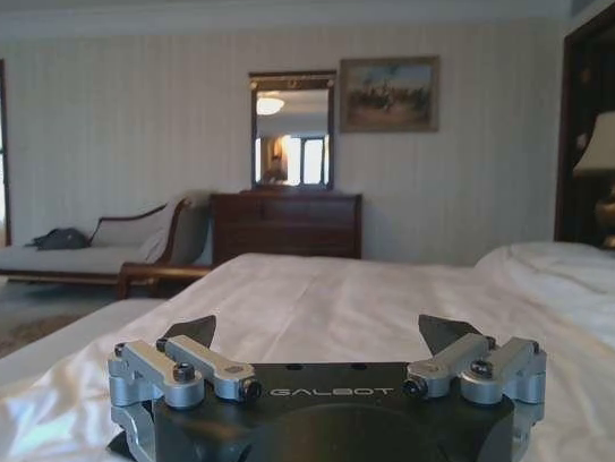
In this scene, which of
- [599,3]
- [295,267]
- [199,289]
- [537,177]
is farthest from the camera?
[537,177]

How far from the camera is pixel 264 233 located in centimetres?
326.2

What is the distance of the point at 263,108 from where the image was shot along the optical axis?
11.738 feet

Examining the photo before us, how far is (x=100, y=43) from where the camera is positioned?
11.998ft

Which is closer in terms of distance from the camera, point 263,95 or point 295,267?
point 295,267

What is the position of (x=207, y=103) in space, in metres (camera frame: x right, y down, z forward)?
(-0.822, -1.052, 3.630)

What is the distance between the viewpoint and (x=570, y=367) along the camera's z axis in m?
0.773

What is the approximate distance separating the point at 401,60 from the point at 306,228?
1515 millimetres

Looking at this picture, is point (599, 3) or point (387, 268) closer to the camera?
point (387, 268)

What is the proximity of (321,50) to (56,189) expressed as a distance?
8.405 feet

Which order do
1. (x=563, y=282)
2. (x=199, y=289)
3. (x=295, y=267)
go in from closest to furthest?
(x=563, y=282)
(x=199, y=289)
(x=295, y=267)

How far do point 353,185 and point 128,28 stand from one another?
2.279m

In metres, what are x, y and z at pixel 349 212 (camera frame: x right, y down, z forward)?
(0.295, -0.135, 3.187)

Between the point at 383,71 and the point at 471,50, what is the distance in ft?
2.227

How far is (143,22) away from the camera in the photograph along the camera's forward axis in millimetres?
3605

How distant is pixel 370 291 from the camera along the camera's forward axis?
129.0cm

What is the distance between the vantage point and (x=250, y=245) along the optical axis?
327.9 cm

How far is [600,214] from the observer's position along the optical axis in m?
2.299

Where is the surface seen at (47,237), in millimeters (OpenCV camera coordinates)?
(-2136, 50, 3579)

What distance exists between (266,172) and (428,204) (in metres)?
1.315

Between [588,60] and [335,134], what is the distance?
1843mm

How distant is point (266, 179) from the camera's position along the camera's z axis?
3635 mm

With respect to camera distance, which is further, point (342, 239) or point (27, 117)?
point (27, 117)
